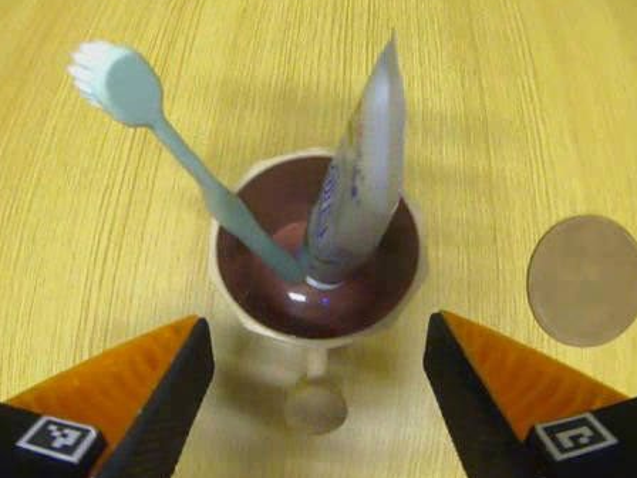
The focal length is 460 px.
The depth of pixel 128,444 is 8.6 cm.
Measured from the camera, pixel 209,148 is 25.9 cm away.
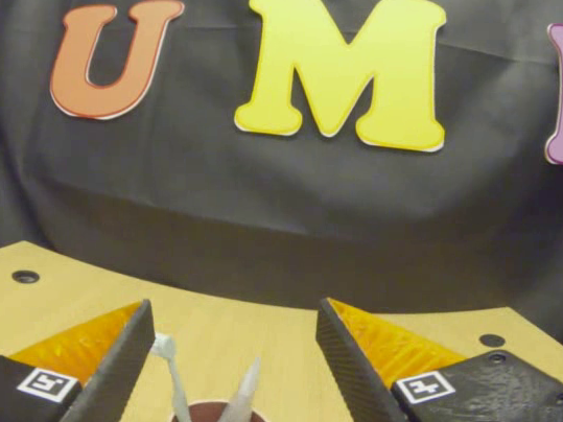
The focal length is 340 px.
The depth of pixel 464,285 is 56.2 cm.
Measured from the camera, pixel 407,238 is 54.4 cm away.
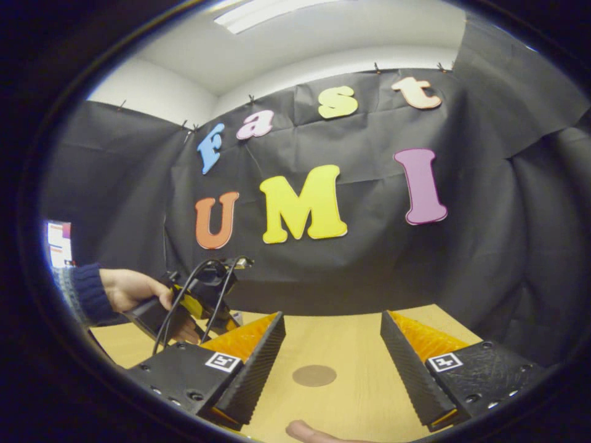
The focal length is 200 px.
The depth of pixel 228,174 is 102.1 cm.
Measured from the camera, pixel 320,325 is 59.9 cm away.
